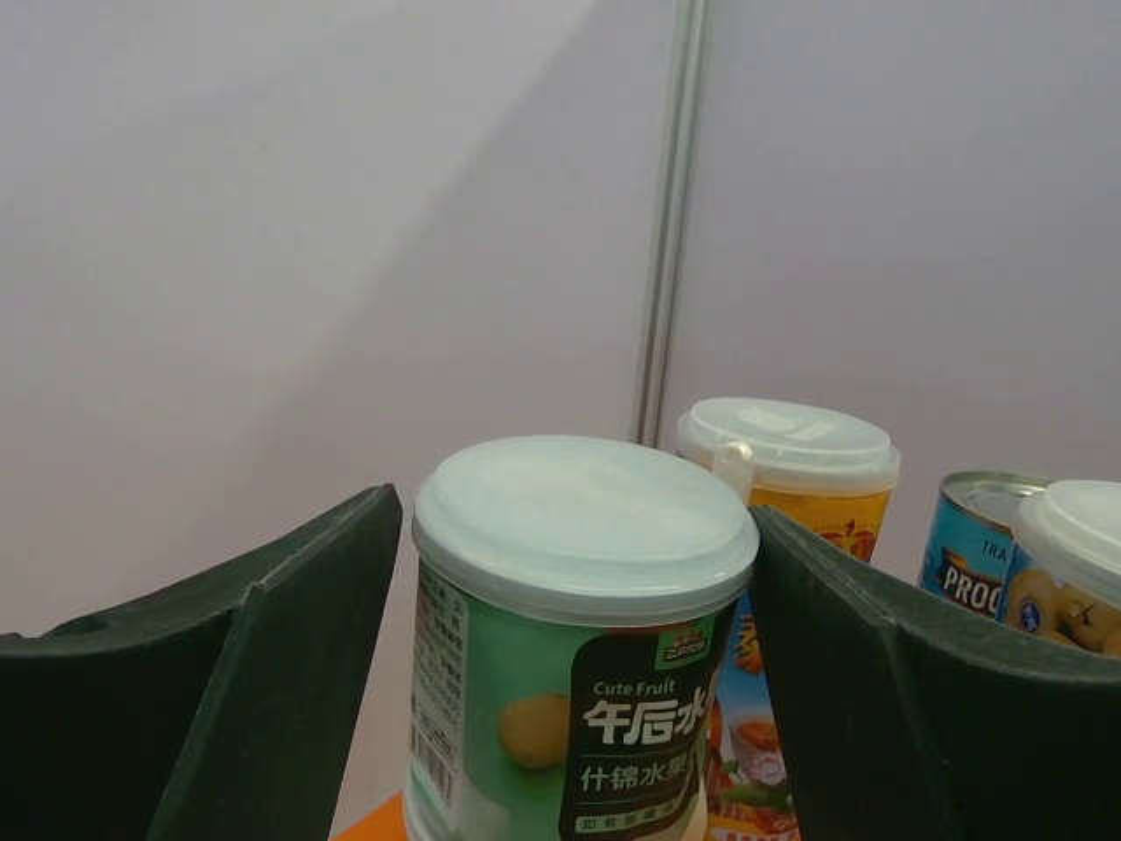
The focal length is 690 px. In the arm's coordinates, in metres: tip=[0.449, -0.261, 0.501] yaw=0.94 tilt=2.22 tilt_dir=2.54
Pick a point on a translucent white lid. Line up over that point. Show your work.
Translucent white lid: pixel (554, 526)
Going straight down, the gripper lands at: (567, 511)
Offset right in the picture ≈ -0.002 m
Offset up in the picture ≈ -0.029 m
Picture right, in the arm's axes = (cos(yaw), sin(yaw)) = (cos(0.94), sin(0.94)) = (0.590, 0.808)
Picture up, in the arm's axes = (-sin(yaw), cos(yaw)) = (-0.808, 0.590)
Move = offset right × picture right + offset up × picture up = -0.002 × (0.590, 0.808) + (-0.029) × (-0.808, 0.590) = (0.022, -0.019) m
New position = tip + move = (0.449, -0.261) + (0.022, -0.019) = (0.471, -0.280) m
Length of the move = √(0.022² + (-0.019)²) = 0.029 m
Already lined up (within 0.02 m)? 0.029 ≥ 0.02, so no
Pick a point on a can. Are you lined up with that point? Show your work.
Can: pixel (585, 561)
Going straight down, the gripper lands at: (567, 511)
Offset right in the picture ≈ 0.003 m
Offset up in the picture ≈ -0.038 m
Picture right, in the arm's axes = (cos(yaw), sin(yaw)) = (cos(0.94), sin(0.94)) = (0.590, 0.808)
Picture up, in the arm's axes = (-sin(yaw), cos(yaw)) = (-0.808, 0.590)
Move = offset right × picture right + offset up × picture up = 0.003 × (0.590, 0.808) + (-0.038) × (-0.808, 0.590) = (0.032, -0.020) m
New position = tip + move = (0.449, -0.261) + (0.032, -0.020) = (0.481, -0.281) m
Length of the move = √(0.032² + (-0.020)²) = 0.038 m
Lined up (within 0.02 m)? 0.038 ≥ 0.02, so no
